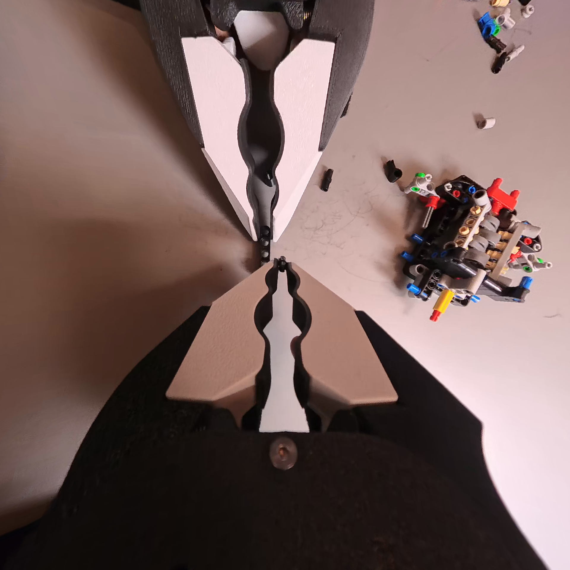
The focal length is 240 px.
Does the point at <102, 404> appear deeper in the image than the point at <170, 21>? Reply YES or NO. YES
Depth estimate for the point at <138, 68>, please. No need to be exact. Say it as you would aloud. Seventeen centimetres
How far does the camera sit from the point at <46, 133>? No need to be exact. Say it as you would aloud. Sixteen centimetres
Compute the depth of the point at <134, 308> in camera coordinates. No need to be exact. Say it as you would aloud. Seventeen centimetres
